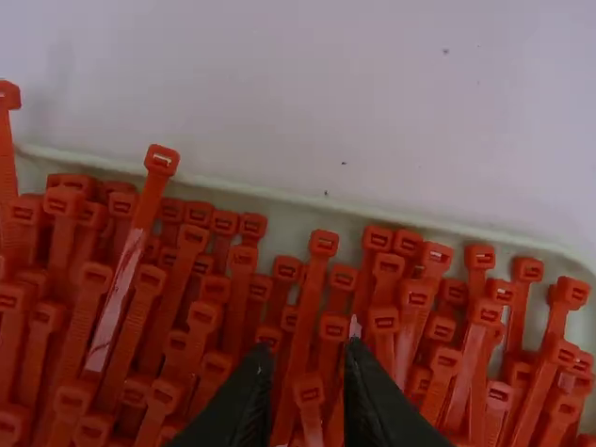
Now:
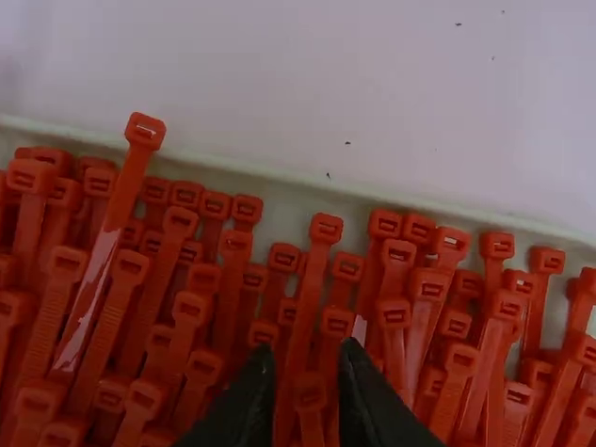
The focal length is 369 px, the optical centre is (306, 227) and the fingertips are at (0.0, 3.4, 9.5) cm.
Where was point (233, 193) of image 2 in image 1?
[241, 211]
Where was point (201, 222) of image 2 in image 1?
[211, 238]
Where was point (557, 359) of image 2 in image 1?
[535, 360]
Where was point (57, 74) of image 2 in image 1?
[82, 106]
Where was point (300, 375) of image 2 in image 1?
[300, 374]
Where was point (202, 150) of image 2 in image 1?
[212, 172]
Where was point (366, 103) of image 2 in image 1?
[360, 125]
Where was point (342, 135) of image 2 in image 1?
[338, 156]
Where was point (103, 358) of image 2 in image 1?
[127, 360]
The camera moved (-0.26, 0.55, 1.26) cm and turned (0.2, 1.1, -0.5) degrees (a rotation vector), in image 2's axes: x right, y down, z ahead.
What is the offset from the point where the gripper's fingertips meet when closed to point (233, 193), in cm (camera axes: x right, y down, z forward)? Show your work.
In image 1: (241, 211)
Lens distortion: small
With the camera's turn undone = (241, 211) rotated by (-0.2, -1.1, 0.5) degrees = (234, 212)
Disparity in y = 212 - 193 = 19 px
Pixels from centre = 212 - 227 = -15 px
Depth = (focal length × move down - pixels from centre × move ahead) / disparity = (369 × 0.55 - (-15) × 1.26) / 19 = (202.95 - (-18.9)) / 19 = 221.85 / 19 = 11.7 cm
Right of the camera = (x - centre x) × depth / focal length = (233 - 306) × 11.7 / 369 = -2.3 cm
Down from the camera = (y - centre y) × depth / focal length = (193 - 227) × 11.7 / 369 = -1.1 cm
Offset = (right, down, depth) - fingertips = (-2.3, -1.1, 11.7) - (0.0, 3.4, 9.5) = (-2.3, -4.5, 2.2) cm
Would closing now pinch that exact spot? no
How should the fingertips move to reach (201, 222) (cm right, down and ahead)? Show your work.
In image 1: (211, 238)
Lens distortion: small
With the camera's turn undone = (211, 238) rotated by (-0.2, -1.1, 0.5) degrees = (203, 238)
Disparity in y = 238 - 222 = 16 px
Pixels from centre = 238 - 227 = 11 px
Depth = (focal length × move down - pixels from centre × move ahead) / disparity = (369 × 0.55 - 11 × 1.26) / 16 = (202.95 - 13.86) / 16 = 189.09 / 16 = 11.8 cm
Right of the camera = (x - centre x) × depth / focal length = (201 - 306) × 11.8 / 369 = -3.4 cm
Down from the camera = (y - centre y) × depth / focal length = (222 - 227) × 11.8 / 369 = -0.2 cm
Offset = (right, down, depth) - fingertips = (-3.4, -0.2, 11.8) - (0.0, 3.4, 9.5) = (-3.4, -3.6, 2.3) cm
Would closing now pinch that exact spot? no
